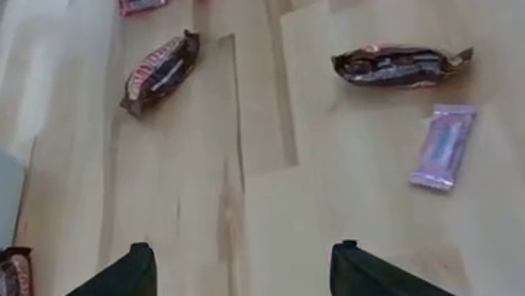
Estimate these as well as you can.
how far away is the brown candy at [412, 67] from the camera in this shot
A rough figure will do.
12 in
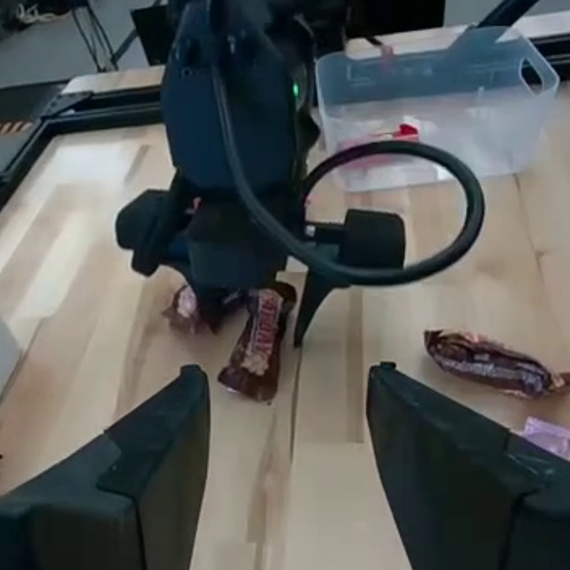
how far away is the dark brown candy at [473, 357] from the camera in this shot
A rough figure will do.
13 in
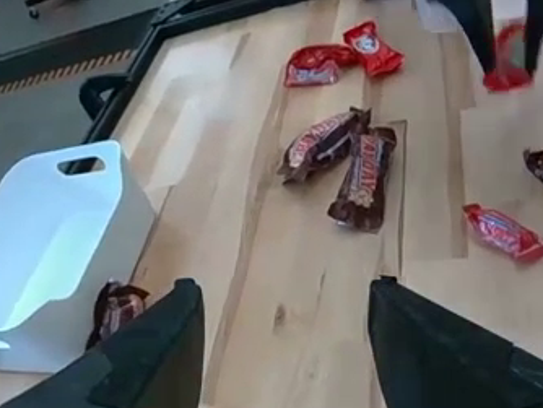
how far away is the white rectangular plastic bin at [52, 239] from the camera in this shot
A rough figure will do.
21 in
